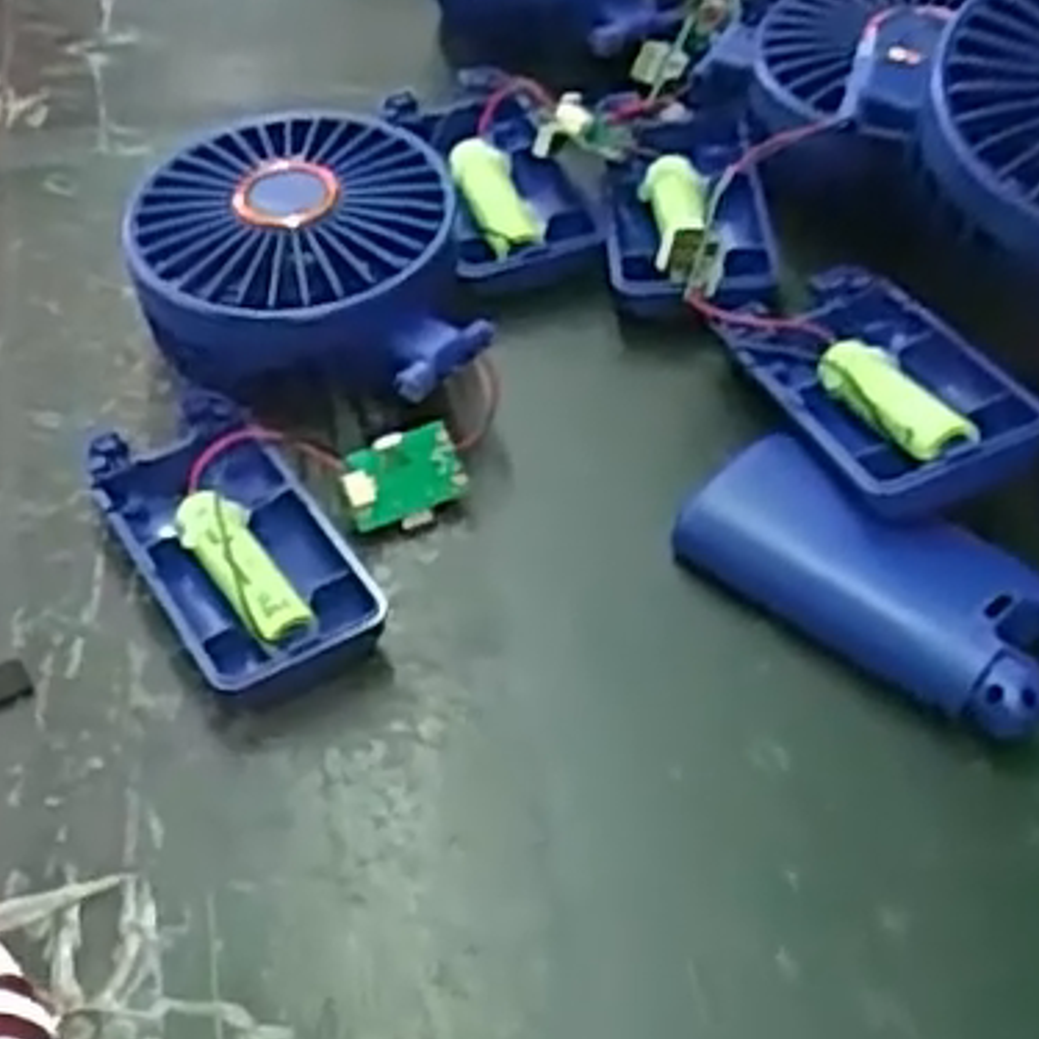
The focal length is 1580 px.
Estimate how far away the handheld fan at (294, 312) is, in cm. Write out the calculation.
Opposite edges: (329, 112), (241, 702)
True span ≈ 15.7 cm
Span in pixels = √((329 - 241)² + (702 - 112)²) = 597 px
Distance = focal length × true span / span in pixels = 1580 × 15.7 / 597 = 41.6 cm
